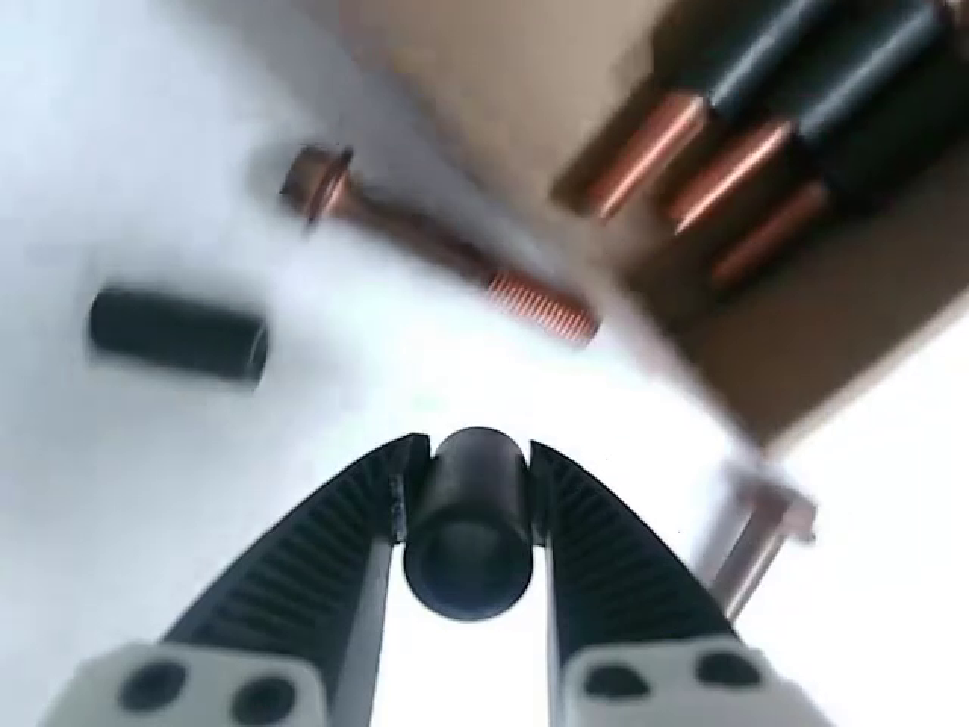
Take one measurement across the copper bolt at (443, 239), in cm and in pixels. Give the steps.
Actual size ≈ 7.3 cm
Edge pixels: (291, 169), (586, 306)
Size in the image = √((586 − 291)² + (306 − 169)²) = 325 px
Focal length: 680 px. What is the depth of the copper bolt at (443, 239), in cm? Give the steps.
Depth = focal length × actual size ÷ size in the image = 680 × 7.3 ÷ 325 = 15.3 cm
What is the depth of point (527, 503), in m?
0.125
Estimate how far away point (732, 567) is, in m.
0.187
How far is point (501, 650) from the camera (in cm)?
19.3
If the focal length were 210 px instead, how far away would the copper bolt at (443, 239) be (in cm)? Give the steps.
Depth = focal length × actual size ÷ size in the image = 210 × 7.3 ÷ 325 = 4.7 cm
